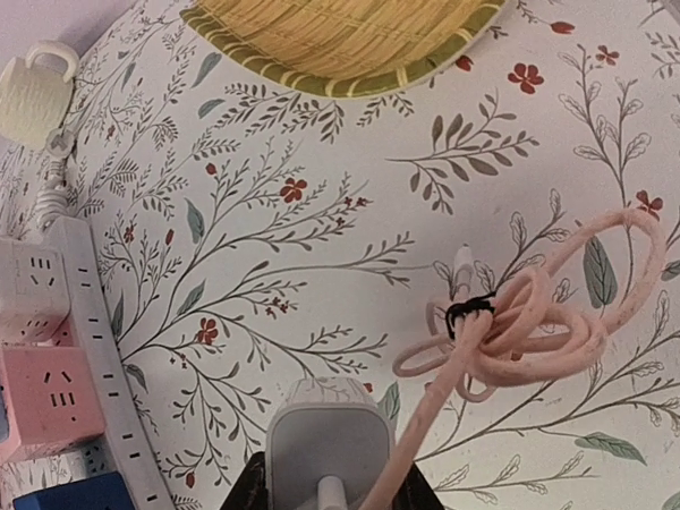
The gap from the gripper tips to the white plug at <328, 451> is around 0.023 metres.
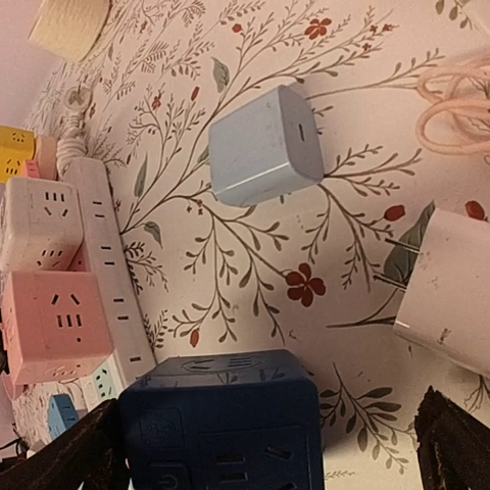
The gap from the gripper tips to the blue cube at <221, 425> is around 0.018 metres.
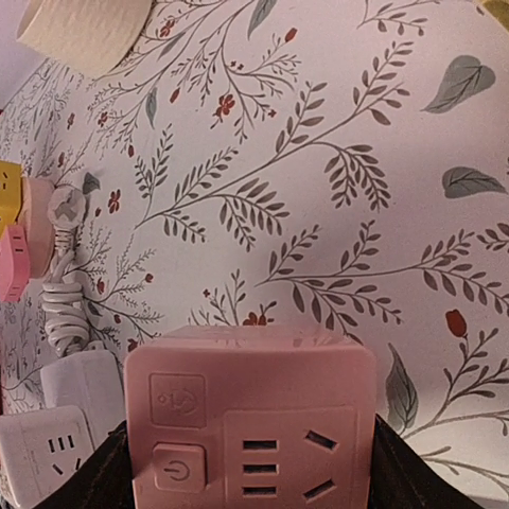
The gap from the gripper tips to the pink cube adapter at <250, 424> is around 0.022 metres.
